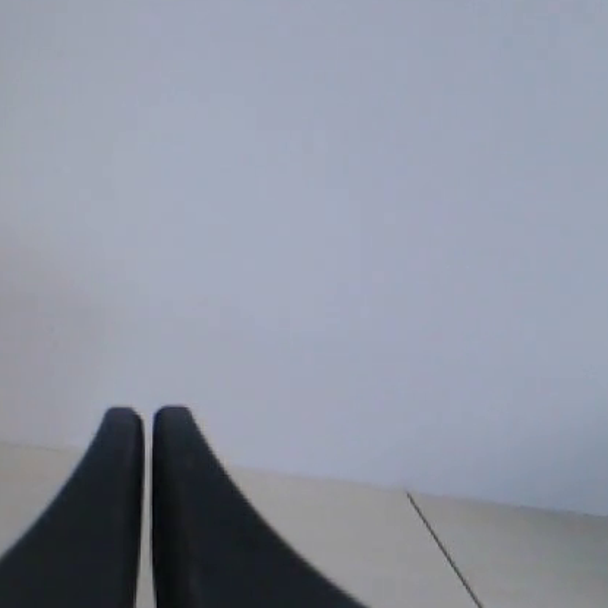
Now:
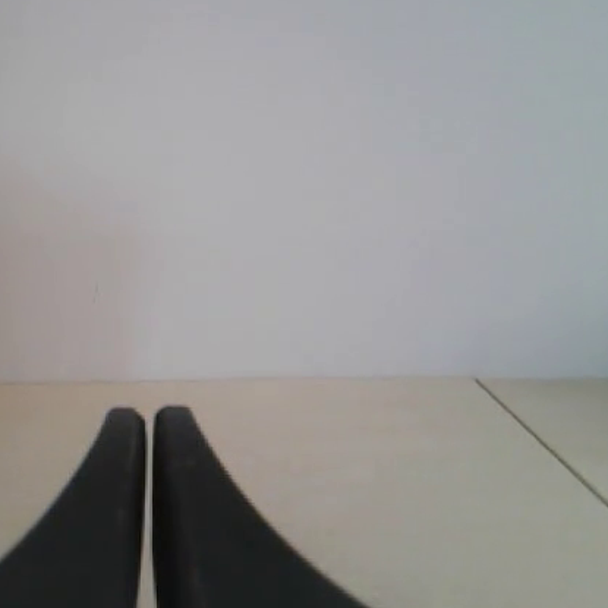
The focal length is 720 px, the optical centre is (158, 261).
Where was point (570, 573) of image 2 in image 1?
out of view
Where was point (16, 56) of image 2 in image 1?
[8, 118]
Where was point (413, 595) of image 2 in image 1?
out of view
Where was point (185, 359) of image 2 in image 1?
hidden
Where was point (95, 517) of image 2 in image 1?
on the gripper
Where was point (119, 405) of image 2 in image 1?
[62, 476]
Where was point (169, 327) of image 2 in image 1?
[123, 401]
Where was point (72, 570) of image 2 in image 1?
on the gripper
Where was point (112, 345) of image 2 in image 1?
[62, 411]
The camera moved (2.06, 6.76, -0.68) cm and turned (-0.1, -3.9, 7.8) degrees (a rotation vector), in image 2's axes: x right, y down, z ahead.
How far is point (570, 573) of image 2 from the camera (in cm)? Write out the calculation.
In image 1: out of view, so can't triangulate
Depth by eye ≈ 45.1 cm
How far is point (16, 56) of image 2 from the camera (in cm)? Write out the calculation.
In image 1: (8, 118)
Lens distortion: small
Without the rotation = (8, 118) rotated by (0.1, 3.9, -7.8) degrees = (41, 137)
Parallax in y = 137 − 56 = 81 px
Pixels from centre = 137 − 261 = -124 px
Depth = (focal length × move down − pixels from centre × move ahead) ÷ parallax = (720 × 6.76 − (-124) × (-0.68)) ÷ 81 = (4867.2 − 84.32) ÷ 81 = 4782.88 ÷ 81 = 59.0 cm
